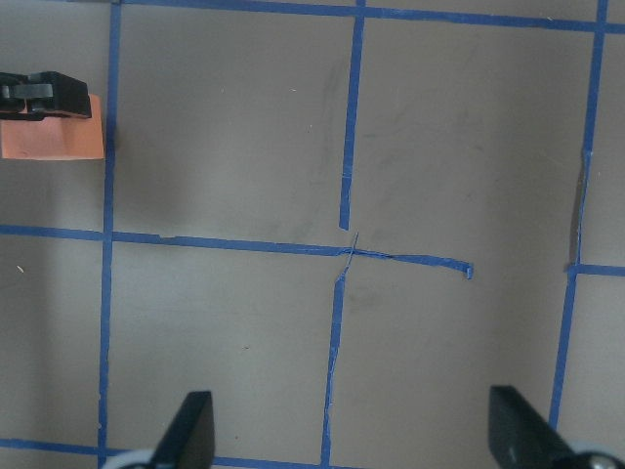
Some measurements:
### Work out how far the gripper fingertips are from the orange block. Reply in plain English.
Straight-line range from the fingertips to the orange block: 36 centimetres.

